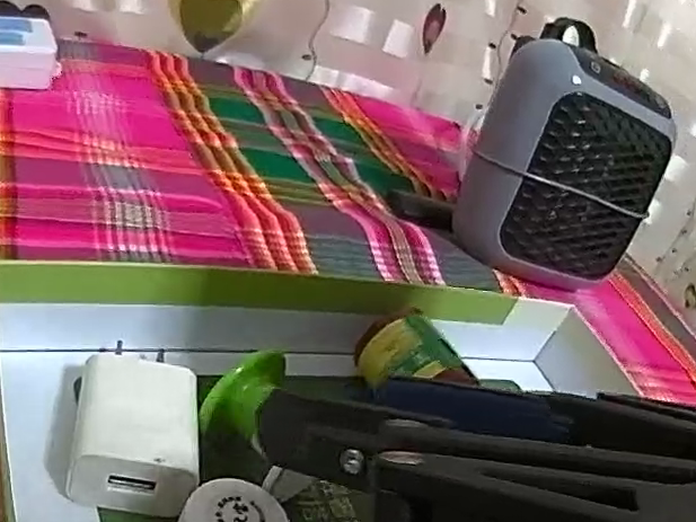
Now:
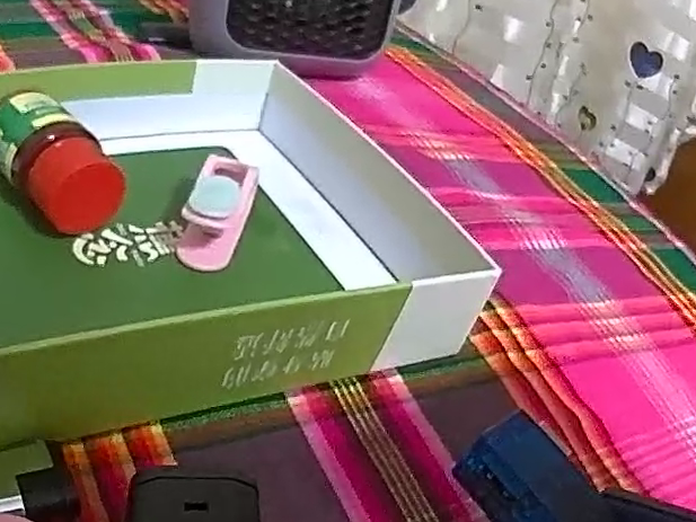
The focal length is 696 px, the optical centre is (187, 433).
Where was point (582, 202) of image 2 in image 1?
out of view
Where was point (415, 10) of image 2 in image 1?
hidden
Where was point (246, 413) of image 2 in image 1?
out of view
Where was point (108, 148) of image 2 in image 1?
hidden
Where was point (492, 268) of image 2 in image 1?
out of view
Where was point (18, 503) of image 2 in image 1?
out of view
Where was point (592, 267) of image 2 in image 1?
out of view
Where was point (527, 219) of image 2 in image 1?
out of view
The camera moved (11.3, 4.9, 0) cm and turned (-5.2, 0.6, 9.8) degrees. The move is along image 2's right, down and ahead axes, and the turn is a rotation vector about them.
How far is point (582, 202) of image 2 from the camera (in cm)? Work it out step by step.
Match in image 1: out of view, so can't triangulate
Estimated depth ≈ 31.2 cm
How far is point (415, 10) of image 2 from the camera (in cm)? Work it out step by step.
Match in image 1: hidden, so can't triangulate
Estimated depth ≈ 55.5 cm
